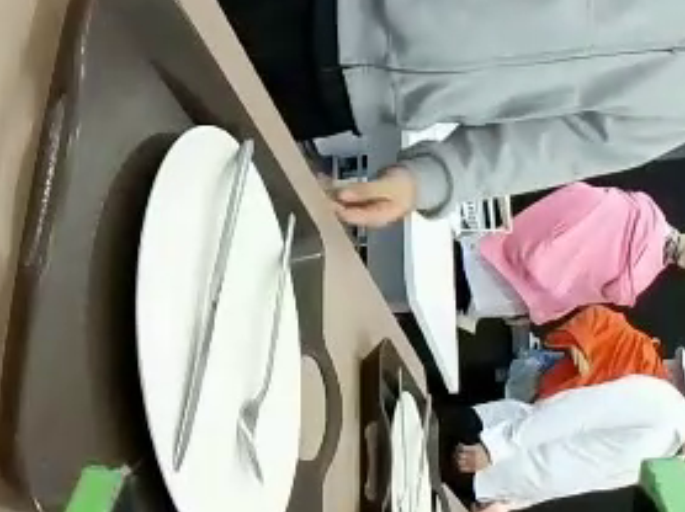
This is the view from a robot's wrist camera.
Along the optical axis, what's the offset from the spot at pixel <279, 503> to the spot at pixel <314, 254>?

around 0.166 m

Along the optical axis, what's the offset from the spot at pixel <269, 483> to the spot at pixel <590, 16>?

around 0.269 m

Along the optical axis, what's the offset from the spot at pixel <262, 508> to the spot at pixel <627, 262>?

around 2.134 m

